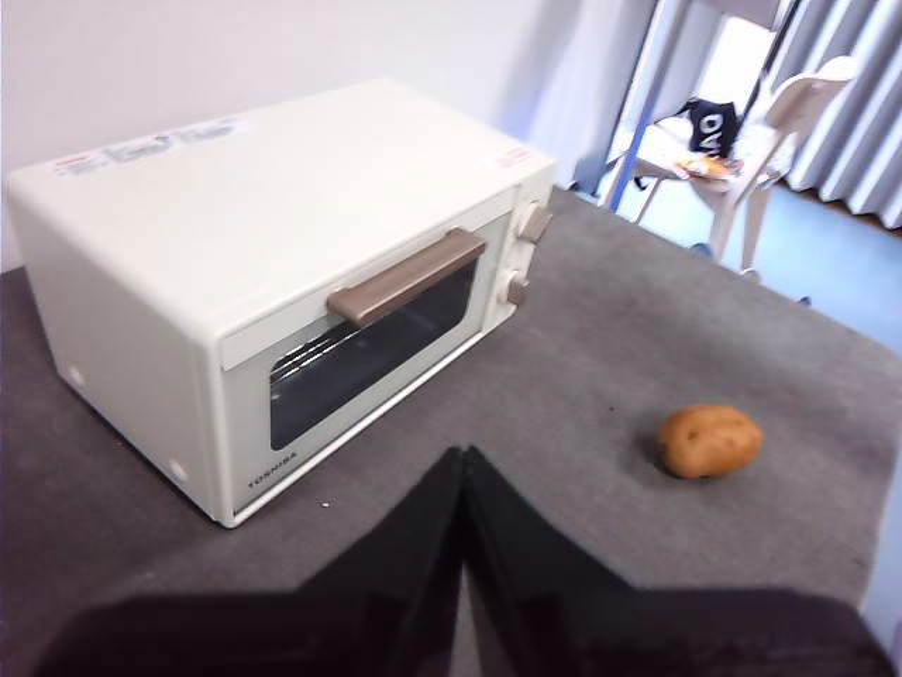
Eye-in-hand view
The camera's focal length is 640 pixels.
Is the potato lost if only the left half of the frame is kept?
Yes
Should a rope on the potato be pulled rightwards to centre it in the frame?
No
